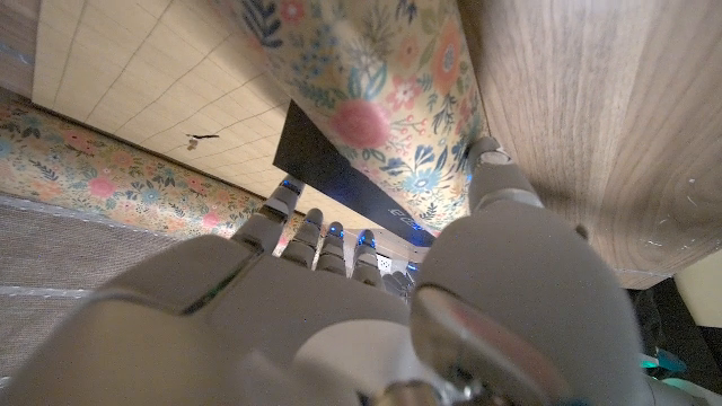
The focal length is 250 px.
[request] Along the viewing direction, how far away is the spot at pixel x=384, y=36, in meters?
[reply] 0.067
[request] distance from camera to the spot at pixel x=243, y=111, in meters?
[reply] 0.214
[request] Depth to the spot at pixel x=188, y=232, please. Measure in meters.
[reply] 0.384
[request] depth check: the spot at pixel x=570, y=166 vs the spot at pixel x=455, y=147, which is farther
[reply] spot at pixel x=570, y=166
